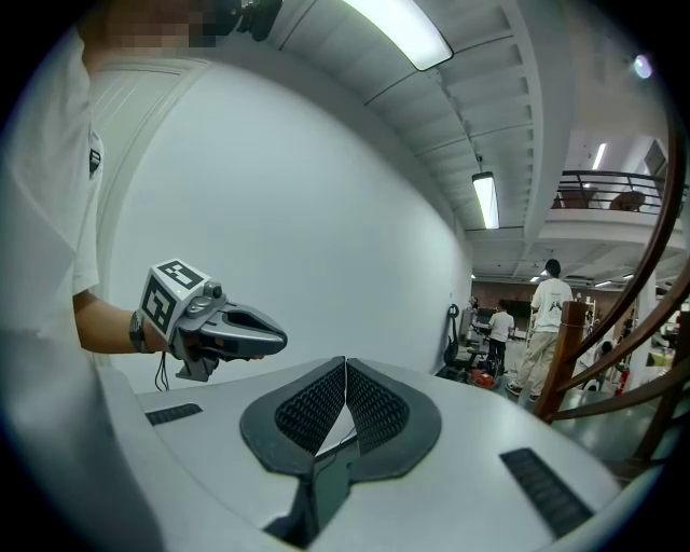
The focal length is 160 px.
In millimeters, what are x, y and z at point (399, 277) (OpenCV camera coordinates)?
(400, -2, 1190)

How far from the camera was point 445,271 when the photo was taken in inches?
76.70

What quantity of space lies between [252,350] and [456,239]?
2.961 m

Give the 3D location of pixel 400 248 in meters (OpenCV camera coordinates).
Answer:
(0.409, -0.222, 1.180)

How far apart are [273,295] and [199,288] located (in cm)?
43.9

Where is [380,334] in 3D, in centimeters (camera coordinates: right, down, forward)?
(23.2, 39.2, 107.2)

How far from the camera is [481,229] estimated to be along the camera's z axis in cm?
261.7

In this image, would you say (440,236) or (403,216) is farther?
(440,236)

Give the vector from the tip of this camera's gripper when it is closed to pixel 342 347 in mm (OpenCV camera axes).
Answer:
(-15, 334, 751)

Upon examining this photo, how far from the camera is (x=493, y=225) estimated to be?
168.3 cm

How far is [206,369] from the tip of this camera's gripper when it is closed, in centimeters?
22.7

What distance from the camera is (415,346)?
1478mm

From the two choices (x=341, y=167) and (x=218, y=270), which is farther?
(x=341, y=167)

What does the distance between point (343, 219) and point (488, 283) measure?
22.320ft

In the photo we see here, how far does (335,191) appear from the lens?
775mm

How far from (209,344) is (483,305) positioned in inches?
283.05

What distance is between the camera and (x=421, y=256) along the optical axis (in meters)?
1.418

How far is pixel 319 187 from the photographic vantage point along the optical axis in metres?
0.713

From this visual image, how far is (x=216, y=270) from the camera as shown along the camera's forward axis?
469 mm

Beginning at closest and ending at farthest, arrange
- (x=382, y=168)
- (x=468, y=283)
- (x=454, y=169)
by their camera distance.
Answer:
(x=382, y=168), (x=454, y=169), (x=468, y=283)

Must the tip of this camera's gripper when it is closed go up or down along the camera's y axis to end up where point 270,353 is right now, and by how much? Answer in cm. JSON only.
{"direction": "down", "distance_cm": 4.8}

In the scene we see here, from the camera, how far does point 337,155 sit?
2.511 ft

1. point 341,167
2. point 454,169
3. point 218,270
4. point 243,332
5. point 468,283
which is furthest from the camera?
point 468,283

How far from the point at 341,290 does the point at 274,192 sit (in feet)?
1.806

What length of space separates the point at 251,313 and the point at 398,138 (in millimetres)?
1715

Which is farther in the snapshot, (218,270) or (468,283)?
(468,283)

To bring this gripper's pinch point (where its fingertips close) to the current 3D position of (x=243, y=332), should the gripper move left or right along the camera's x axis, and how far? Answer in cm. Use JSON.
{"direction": "left", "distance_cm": 12.6}
